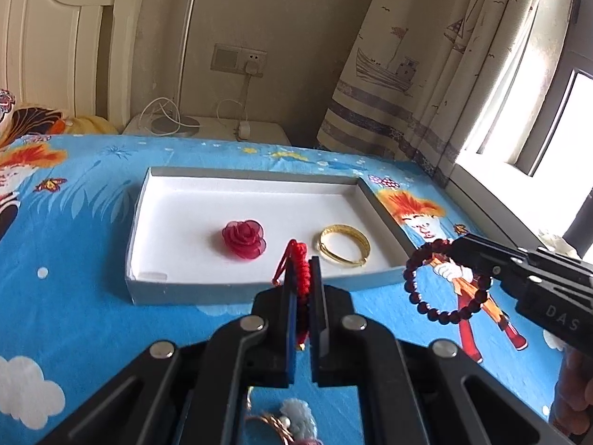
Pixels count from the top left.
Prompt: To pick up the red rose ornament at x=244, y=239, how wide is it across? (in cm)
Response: The red rose ornament at x=244, y=239: about 4.0 cm.

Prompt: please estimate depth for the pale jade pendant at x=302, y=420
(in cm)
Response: Looks like 15.6 cm.

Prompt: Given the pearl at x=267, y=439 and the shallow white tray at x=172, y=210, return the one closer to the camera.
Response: Closer: the pearl

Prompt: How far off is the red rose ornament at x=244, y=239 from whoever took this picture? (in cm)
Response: Around 27.5 cm.

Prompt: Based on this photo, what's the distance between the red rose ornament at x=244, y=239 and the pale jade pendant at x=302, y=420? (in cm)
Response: Best guess: 17.3 cm.

